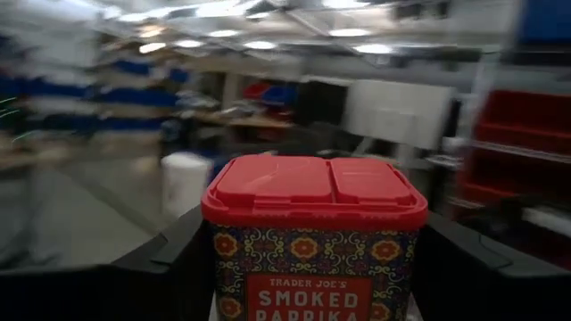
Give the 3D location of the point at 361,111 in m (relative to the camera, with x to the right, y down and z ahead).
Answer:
(1.212, -0.833, 4.705)

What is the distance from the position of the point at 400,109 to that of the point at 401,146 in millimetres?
570

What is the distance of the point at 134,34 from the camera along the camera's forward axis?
170.06 inches

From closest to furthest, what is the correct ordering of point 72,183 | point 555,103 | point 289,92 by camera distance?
1. point 555,103
2. point 72,183
3. point 289,92

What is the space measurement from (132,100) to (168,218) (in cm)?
243.4

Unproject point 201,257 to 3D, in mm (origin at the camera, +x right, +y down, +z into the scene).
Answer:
(-22, 24, 73)

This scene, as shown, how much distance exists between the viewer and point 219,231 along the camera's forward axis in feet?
0.257

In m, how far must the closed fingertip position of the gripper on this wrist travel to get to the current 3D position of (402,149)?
4.650

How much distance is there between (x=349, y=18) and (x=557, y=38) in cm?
268.2

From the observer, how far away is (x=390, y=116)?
14.625ft

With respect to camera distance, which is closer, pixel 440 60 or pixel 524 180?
pixel 524 180

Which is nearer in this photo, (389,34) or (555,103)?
(555,103)

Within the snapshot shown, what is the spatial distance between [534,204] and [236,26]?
4.870 meters

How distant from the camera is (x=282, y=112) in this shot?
425.0 cm

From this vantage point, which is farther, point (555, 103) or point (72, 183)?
point (72, 183)

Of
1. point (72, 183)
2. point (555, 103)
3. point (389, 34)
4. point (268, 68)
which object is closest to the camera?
point (555, 103)

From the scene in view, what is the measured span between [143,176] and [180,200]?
149.2 centimetres

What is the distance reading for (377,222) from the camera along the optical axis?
0.246 feet

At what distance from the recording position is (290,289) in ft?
0.266

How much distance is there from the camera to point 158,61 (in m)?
4.484

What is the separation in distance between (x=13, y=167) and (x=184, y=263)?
224.0 centimetres

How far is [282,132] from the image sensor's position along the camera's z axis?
3.791 metres

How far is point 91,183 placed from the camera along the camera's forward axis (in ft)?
11.290

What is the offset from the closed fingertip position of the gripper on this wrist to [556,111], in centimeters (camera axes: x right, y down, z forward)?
(133.9, -28.0, 132.4)

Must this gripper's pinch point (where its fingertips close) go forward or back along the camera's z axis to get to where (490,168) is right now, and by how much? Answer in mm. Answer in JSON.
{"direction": "forward", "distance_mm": 1513}

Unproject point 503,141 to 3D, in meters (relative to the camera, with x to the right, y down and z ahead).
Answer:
(1.180, -0.118, 1.560)

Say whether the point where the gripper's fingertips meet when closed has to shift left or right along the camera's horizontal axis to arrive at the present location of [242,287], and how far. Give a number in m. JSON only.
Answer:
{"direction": "left", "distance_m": 0.023}
